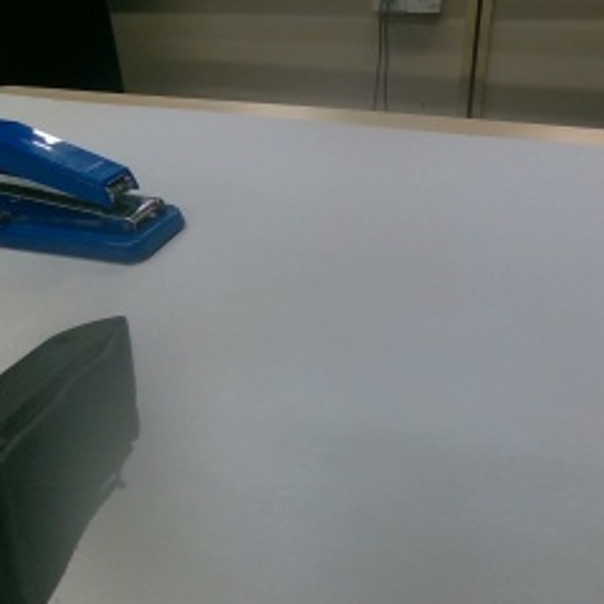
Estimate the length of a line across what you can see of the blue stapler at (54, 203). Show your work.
Actual span ≈ 5.7 cm
Edge pixels: (48, 250), (64, 143)
Apparent span = sqrt((64 - 48)^2 + (250 - 143)^2) = 108 px
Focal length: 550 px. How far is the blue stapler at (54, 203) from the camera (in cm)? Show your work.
Depth = focal length * actual span / apparent span = 550 * 5.7 / 108 = 29.0 cm
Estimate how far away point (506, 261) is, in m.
0.262
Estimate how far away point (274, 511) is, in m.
0.162
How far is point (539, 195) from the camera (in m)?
0.317
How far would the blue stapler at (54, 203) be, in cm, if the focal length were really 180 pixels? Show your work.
Depth = focal length * actual span / apparent span = 180 * 5.7 / 108 = 9.5 cm
